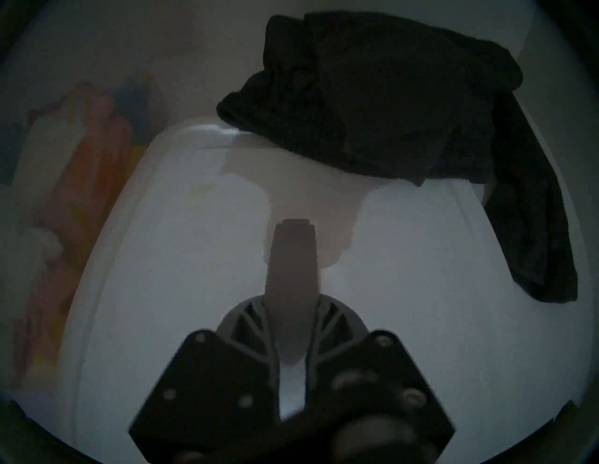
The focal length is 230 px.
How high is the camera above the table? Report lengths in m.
0.166 metres
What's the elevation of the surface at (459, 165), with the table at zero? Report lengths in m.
0.021 metres
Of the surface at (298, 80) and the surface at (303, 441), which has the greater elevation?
The surface at (303, 441)
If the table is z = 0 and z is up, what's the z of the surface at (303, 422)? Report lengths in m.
0.106 metres
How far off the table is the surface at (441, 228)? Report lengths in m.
0.000 metres
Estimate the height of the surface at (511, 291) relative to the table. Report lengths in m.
0.000 metres
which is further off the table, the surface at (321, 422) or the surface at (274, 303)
The surface at (321, 422)
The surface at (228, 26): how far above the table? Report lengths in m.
0.031 metres
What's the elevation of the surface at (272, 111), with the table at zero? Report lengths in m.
0.020 metres
